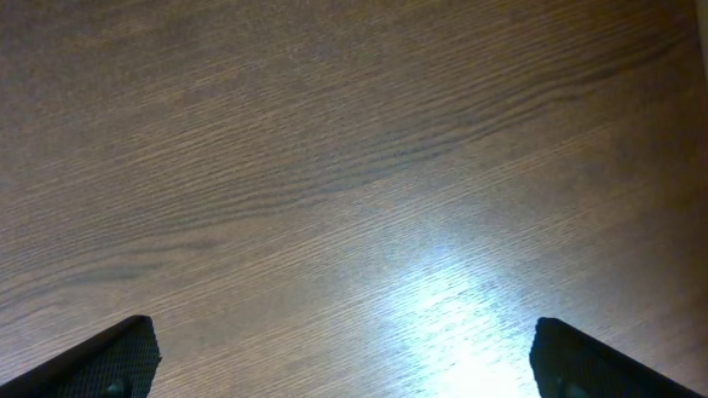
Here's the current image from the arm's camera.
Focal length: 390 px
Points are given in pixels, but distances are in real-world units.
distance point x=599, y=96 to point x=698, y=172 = 107 mm
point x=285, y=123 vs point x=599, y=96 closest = Point x=285, y=123
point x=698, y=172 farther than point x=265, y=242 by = 52 mm
